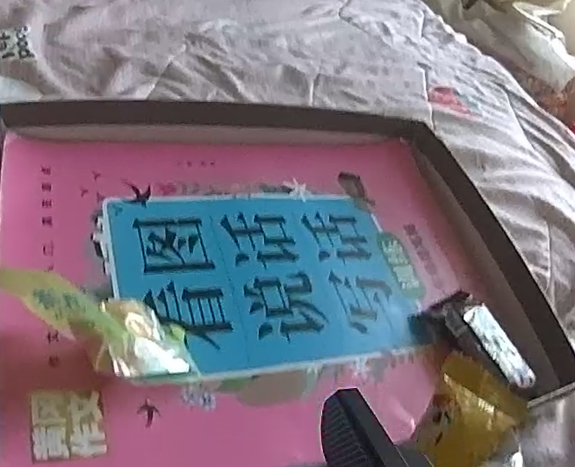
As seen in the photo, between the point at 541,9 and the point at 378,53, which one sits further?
the point at 541,9

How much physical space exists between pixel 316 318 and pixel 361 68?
0.328 meters

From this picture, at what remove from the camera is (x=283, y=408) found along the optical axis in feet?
0.763

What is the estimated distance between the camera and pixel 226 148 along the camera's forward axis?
346 millimetres

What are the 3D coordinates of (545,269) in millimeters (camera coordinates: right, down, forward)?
(200, 25, 382)

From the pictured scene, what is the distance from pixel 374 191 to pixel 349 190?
1.9cm

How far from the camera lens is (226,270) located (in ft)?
0.911

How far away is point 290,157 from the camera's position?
1.183 ft

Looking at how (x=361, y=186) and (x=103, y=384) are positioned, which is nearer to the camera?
(x=103, y=384)

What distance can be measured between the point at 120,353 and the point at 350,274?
0.495ft

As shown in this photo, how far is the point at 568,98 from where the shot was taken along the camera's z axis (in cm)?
165.4

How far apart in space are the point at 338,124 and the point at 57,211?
20.1 centimetres

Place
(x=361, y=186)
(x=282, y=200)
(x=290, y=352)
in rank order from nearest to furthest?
(x=290, y=352) → (x=282, y=200) → (x=361, y=186)

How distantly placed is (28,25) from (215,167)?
8.81 inches

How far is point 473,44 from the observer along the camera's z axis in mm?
1424

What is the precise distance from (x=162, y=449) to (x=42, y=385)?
57 millimetres

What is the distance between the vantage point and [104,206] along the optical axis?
28.1cm

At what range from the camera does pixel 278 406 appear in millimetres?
233

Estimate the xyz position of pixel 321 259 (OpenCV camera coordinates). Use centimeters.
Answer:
(1.9, 1.4, 30.5)

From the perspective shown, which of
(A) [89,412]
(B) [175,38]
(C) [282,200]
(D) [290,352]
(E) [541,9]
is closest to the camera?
(A) [89,412]

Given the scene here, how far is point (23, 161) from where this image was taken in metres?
0.277

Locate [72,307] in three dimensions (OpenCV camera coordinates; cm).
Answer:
(-8.1, 2.8, 19.2)

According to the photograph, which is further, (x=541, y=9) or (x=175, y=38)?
(x=541, y=9)
